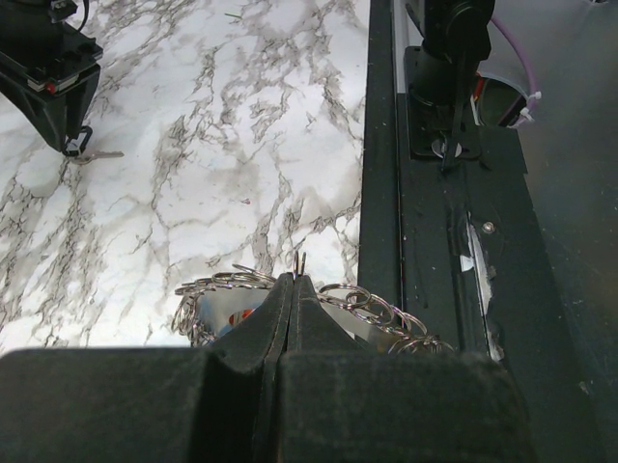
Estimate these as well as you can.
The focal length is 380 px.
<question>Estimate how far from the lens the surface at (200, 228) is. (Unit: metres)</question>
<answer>Around 0.344 meters.</answer>
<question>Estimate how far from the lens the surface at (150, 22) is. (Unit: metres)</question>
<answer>Around 0.550 meters.</answer>
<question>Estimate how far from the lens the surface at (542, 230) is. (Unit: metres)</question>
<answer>Around 0.334 meters.</answer>
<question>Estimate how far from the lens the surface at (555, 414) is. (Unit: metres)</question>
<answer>Around 0.252 meters.</answer>
